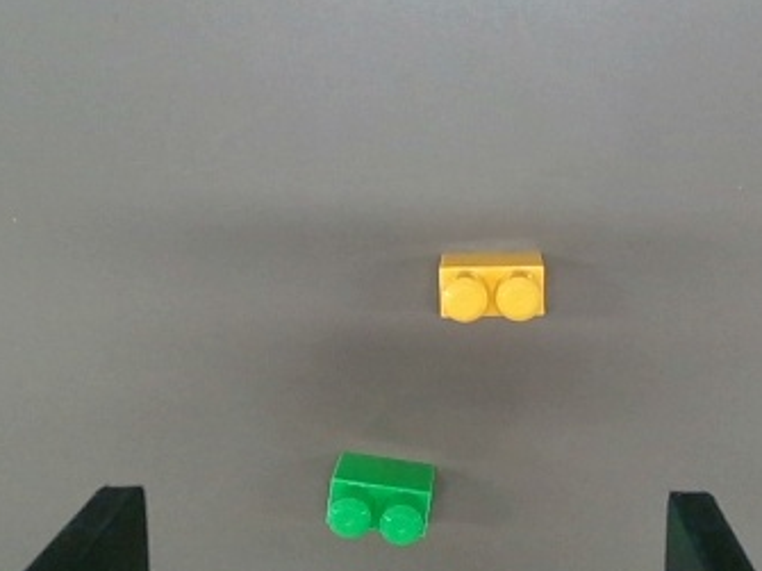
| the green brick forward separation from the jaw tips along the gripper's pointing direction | 35 centimetres |
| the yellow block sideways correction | 3 centimetres to the right |
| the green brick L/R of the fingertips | left |
